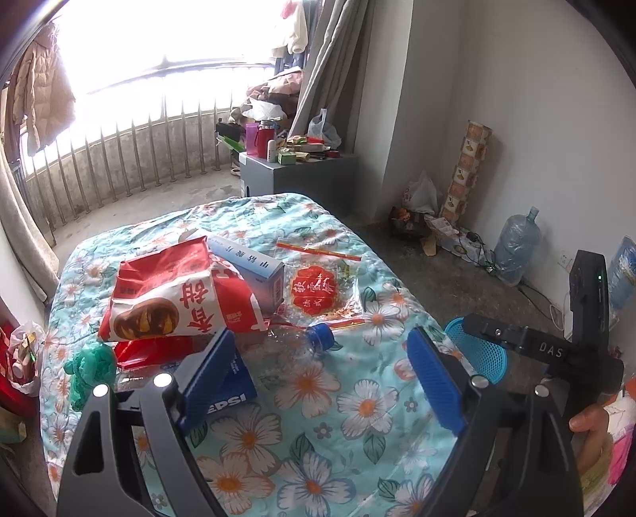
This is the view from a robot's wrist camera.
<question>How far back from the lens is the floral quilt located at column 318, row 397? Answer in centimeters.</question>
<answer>22.9cm</answer>
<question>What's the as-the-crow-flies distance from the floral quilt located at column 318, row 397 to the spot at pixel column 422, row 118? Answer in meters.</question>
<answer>1.561m</answer>
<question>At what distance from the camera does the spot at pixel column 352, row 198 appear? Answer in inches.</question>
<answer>57.6in</answer>
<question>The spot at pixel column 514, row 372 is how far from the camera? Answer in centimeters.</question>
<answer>75.0cm</answer>
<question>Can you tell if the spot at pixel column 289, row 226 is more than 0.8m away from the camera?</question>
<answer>No</answer>
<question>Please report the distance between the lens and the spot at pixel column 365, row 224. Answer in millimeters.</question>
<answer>1488mm</answer>
